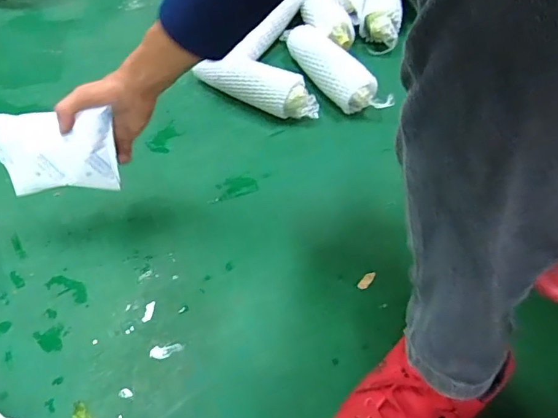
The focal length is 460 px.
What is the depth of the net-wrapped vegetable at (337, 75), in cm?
81.3
